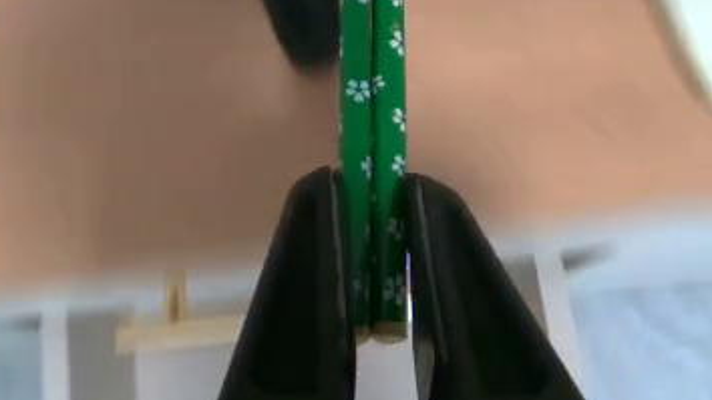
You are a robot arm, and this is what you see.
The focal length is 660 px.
Q1. Which is at a greater distance from the camera, the spot at pixel (367, 79) or the spot at pixel (499, 77)?
(A) the spot at pixel (367, 79)
(B) the spot at pixel (499, 77)
A1. (B) the spot at pixel (499, 77)

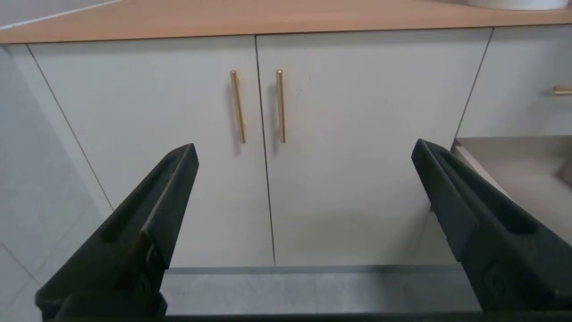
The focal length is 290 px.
Q2. Which is at a greater distance from the camera, the spot at pixel (286, 304) or the double cabinet doors at (357, 134)?
(A) the spot at pixel (286, 304)
(B) the double cabinet doors at (357, 134)
A2. (A) the spot at pixel (286, 304)

